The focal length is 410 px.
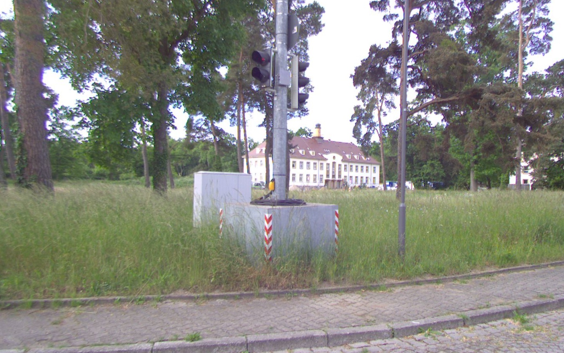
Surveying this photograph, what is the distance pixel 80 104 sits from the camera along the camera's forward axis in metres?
15.7

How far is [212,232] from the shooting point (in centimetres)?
591

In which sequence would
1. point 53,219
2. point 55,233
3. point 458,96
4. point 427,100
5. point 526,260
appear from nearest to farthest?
1. point 55,233
2. point 53,219
3. point 526,260
4. point 458,96
5. point 427,100

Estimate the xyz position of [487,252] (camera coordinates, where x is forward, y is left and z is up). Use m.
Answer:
(7.29, -3.75, -1.33)

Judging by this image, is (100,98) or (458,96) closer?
(100,98)

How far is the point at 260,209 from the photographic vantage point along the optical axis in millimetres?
5980

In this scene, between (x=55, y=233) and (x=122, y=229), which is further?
(x=122, y=229)

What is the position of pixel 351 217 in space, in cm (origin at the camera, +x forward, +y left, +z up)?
(892, -152, -85)

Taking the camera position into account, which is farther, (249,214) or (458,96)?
(458,96)

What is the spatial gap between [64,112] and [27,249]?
11.1m

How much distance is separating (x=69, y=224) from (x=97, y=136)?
445 inches

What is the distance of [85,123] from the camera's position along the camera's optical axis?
658 inches

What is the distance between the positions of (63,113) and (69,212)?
9.94 metres

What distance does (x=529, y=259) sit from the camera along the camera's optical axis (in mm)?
7336

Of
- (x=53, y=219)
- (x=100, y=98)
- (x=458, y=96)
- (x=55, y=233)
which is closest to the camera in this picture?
(x=55, y=233)

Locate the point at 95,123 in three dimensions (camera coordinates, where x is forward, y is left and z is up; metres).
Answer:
(17.18, 7.49, 2.06)

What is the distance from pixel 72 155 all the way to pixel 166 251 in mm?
14103

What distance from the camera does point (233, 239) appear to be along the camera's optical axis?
570cm

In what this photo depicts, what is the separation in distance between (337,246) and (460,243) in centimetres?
274

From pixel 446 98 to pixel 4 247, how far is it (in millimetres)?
18097

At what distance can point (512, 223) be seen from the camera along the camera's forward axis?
29.0 ft

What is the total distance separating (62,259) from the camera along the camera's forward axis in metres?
5.61

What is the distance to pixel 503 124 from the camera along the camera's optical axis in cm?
1825
